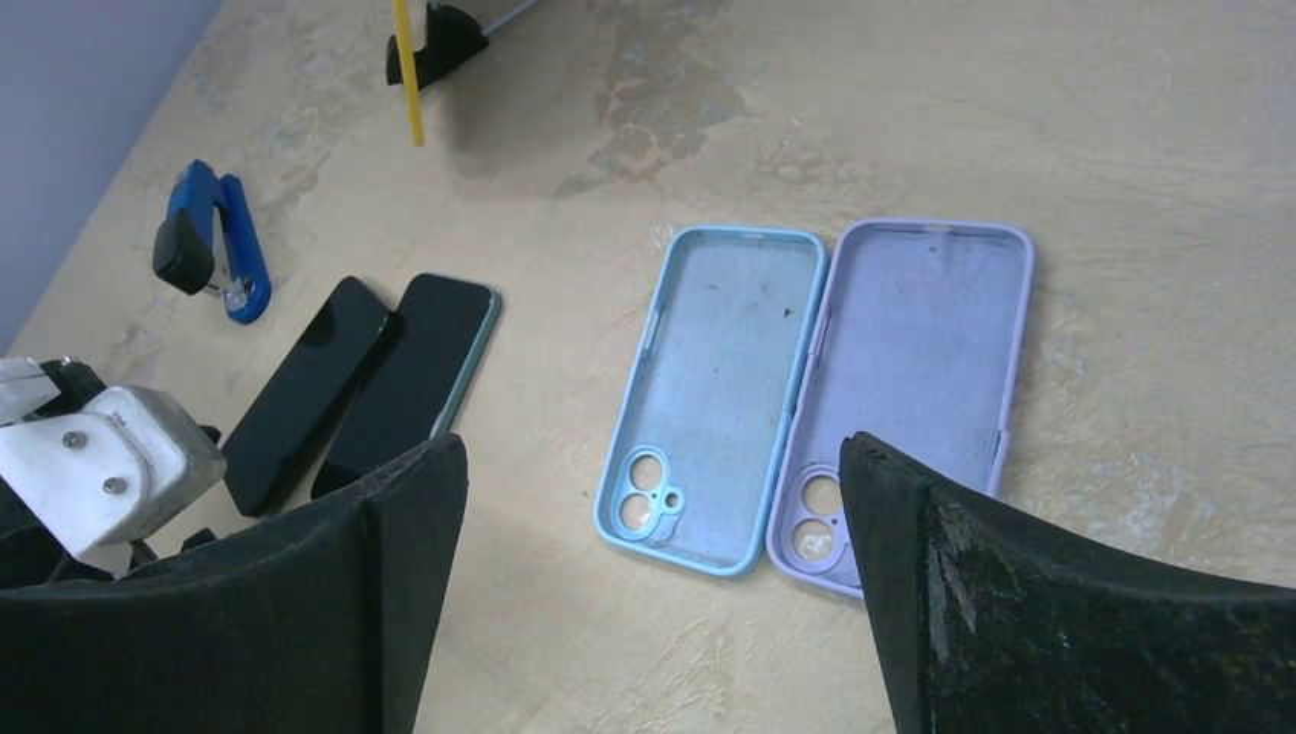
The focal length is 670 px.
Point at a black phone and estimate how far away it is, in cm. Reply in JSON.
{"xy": [306, 390], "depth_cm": 39.7}
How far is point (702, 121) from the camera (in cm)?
34.7
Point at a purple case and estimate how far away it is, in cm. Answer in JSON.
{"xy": [914, 383], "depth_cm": 25.8}
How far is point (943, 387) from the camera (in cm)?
25.2
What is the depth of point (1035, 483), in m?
0.23
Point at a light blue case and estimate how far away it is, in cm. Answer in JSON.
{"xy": [714, 390], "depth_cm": 29.2}
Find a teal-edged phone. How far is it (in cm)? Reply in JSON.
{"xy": [410, 383], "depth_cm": 36.3}
